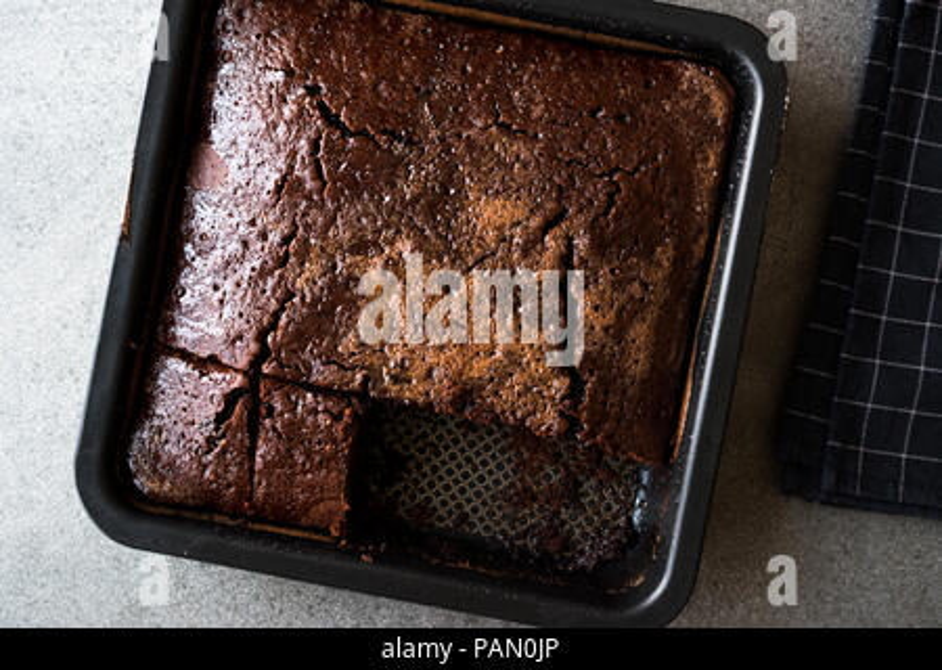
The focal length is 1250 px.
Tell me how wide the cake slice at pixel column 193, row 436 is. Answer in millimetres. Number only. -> 45
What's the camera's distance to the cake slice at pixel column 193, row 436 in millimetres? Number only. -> 476
